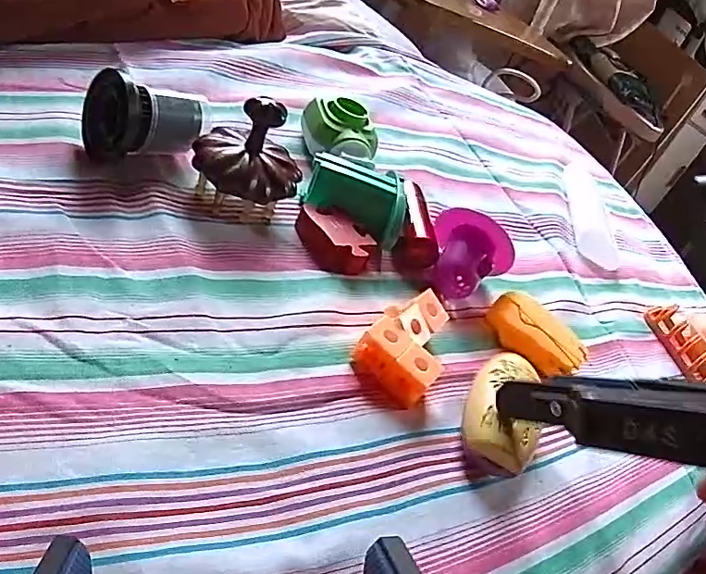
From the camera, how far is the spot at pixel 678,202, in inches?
91.7
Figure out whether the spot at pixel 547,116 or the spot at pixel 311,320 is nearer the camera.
spot at pixel 311,320
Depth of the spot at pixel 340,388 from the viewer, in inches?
10.1
